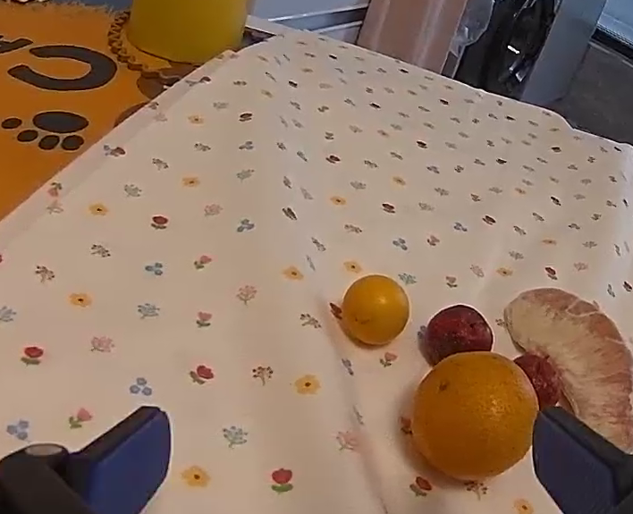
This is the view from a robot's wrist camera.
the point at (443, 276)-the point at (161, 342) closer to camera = point at (161, 342)
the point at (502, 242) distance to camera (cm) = 33
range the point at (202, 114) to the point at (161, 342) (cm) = 15
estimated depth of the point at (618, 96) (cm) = 254
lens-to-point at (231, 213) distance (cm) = 27
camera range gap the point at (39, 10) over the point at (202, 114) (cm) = 10
